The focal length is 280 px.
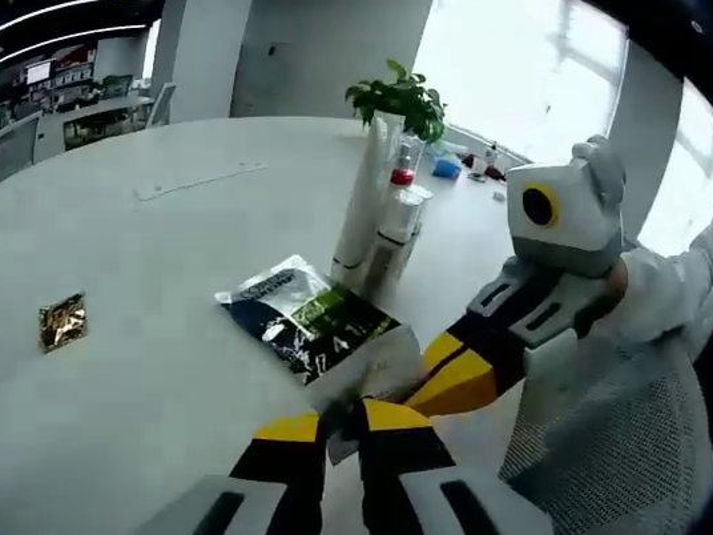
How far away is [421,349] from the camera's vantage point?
26.8 centimetres

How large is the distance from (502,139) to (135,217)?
2.485m

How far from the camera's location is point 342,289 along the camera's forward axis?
0.298 metres

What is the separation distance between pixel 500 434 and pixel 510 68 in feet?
8.466

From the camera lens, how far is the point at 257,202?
0.420m

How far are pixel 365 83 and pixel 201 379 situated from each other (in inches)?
43.49

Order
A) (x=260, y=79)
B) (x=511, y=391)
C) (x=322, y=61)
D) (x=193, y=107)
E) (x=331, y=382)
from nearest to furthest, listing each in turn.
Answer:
(x=331, y=382)
(x=511, y=391)
(x=193, y=107)
(x=322, y=61)
(x=260, y=79)

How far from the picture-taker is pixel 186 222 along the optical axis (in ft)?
1.083

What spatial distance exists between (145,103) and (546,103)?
324.9 cm

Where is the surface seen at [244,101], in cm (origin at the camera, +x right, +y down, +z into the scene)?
(-142.2, -217.0, 299.0)

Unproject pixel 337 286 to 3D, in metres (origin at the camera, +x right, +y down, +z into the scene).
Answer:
(-0.021, 0.021, 0.301)

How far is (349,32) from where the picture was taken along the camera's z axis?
2.094 m

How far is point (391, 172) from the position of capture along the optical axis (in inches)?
10.09

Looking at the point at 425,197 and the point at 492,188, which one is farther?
the point at 492,188

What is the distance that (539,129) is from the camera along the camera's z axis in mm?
1748

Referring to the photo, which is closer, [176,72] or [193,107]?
[176,72]

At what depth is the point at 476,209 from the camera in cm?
70.9

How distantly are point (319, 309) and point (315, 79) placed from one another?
302.2 cm

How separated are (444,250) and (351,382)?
372 millimetres

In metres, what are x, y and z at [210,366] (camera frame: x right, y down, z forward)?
(-0.115, 0.079, 0.192)

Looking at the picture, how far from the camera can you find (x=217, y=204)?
1.272ft

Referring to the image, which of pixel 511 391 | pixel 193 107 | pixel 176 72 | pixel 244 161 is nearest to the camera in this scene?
pixel 511 391

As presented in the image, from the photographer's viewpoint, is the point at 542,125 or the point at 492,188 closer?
the point at 492,188
